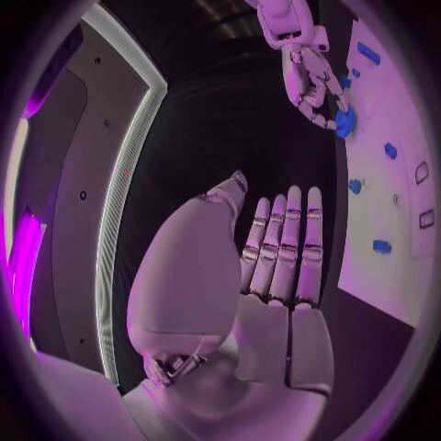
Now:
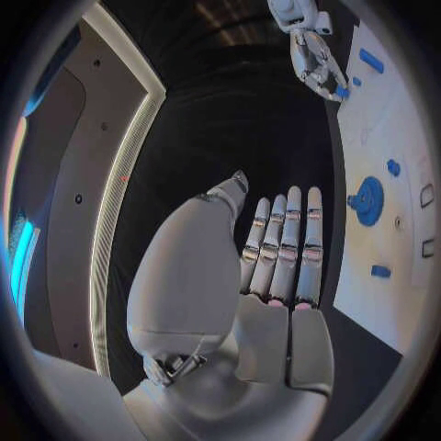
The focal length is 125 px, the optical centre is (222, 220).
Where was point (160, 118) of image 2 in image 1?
[162, 112]
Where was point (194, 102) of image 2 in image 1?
[196, 96]
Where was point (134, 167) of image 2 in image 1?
[137, 162]
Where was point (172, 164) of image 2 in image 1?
[176, 158]
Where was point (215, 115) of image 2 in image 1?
[218, 108]
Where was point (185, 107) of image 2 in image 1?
[187, 101]
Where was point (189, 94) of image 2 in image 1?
[191, 88]
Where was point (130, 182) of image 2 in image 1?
[134, 177]
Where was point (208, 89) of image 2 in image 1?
[210, 83]
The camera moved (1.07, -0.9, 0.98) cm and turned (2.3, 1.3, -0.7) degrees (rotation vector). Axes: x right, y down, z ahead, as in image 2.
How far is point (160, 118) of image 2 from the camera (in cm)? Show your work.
In image 1: (162, 112)
Lens distortion: too large to triangulate
Depth by eye ≈ 124.2 cm
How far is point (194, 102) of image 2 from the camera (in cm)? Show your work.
In image 1: (196, 96)
Lens distortion: too large to triangulate
Depth by eye ≈ 105.2 cm
